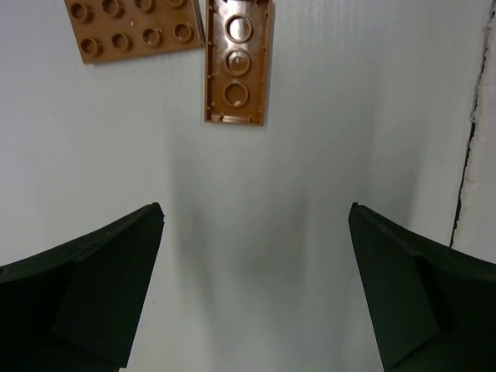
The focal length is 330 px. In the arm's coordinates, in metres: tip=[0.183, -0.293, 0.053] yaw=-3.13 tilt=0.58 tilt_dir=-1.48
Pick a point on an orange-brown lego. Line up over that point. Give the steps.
Orange-brown lego: at (145, 20)
Spot straight below the gripper: (262, 180)
Error right in the image ≈ -0.055 m
Error up in the image ≈ 0.087 m
Image right, in the arm's axes = (cos(yaw), sin(yaw)) = (cos(-3.13), sin(-3.13)) = (-1.000, -0.012)
Image up, in the arm's axes = (-sin(yaw), cos(yaw)) = (0.012, -1.000)
Move = error right × image right + error up × image up = -0.055 × (-1.000, -0.012) + 0.087 × (0.012, -1.000) = (0.056, -0.086) m
Goal = tip + move = (0.183, -0.293) + (0.056, -0.086) = (0.239, -0.379) m
Distance to move = √(0.056² + (-0.086)²) = 0.103 m
Lined up before the move (within 0.02 m)? 0.103 ≥ 0.02, so no
